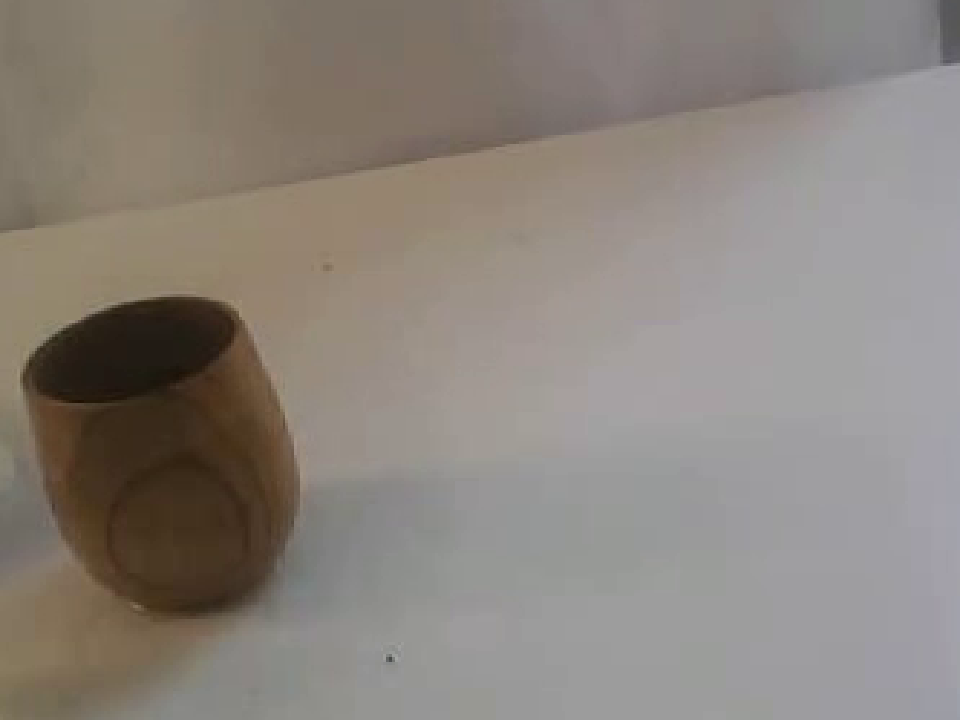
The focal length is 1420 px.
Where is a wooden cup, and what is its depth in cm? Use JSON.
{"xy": [162, 456], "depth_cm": 42.4}
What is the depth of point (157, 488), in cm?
42.9
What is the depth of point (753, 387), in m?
0.51
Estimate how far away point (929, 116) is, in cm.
68.6
